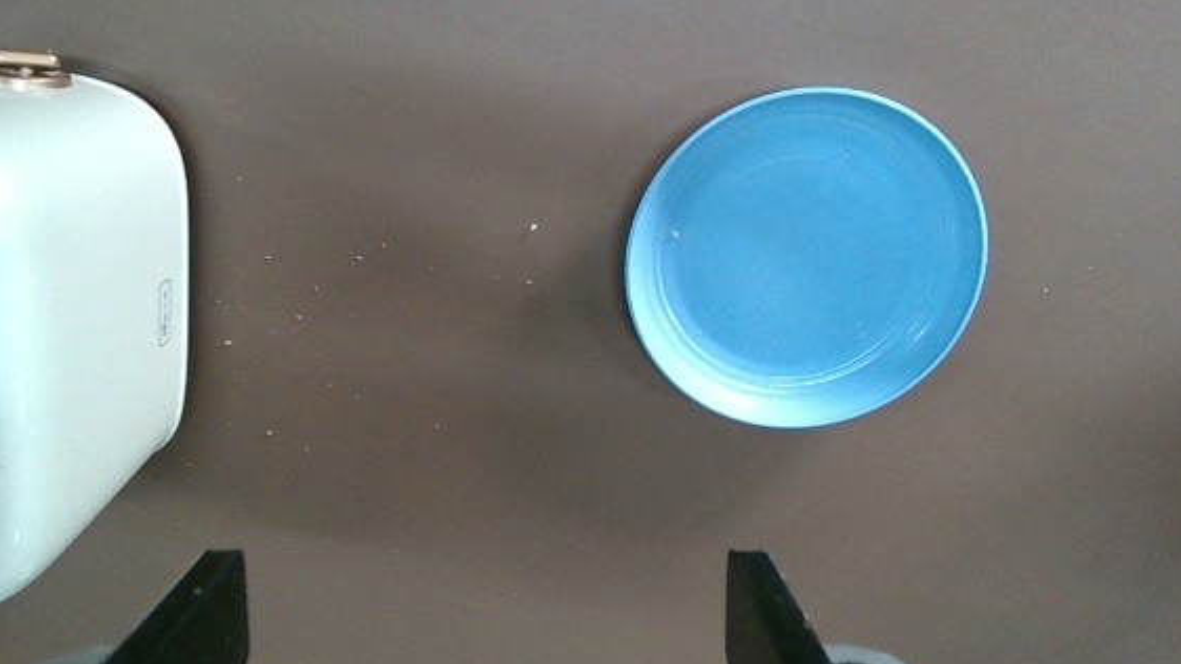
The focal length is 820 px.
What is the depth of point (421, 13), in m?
0.43
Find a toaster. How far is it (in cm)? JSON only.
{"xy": [30, 314], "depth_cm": 32.3}
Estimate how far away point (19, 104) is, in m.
0.36
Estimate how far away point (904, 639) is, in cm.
56.0
